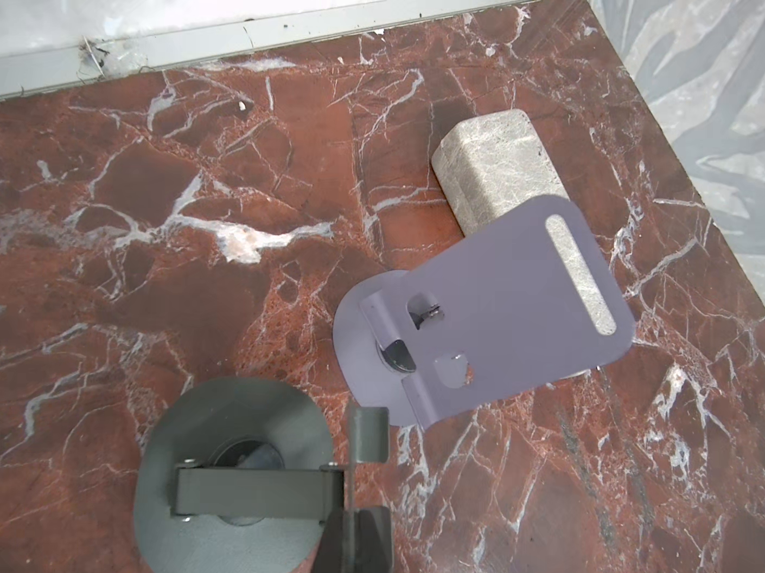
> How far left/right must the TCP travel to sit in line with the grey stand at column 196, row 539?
left 6.3 centimetres
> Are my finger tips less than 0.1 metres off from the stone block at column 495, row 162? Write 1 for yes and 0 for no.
0
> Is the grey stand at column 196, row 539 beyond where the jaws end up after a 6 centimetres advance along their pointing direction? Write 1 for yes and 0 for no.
0
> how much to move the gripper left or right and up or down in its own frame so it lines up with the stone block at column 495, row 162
right 8.7 centimetres / up 6.9 centimetres
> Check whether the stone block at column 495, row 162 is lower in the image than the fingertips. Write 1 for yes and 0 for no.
0
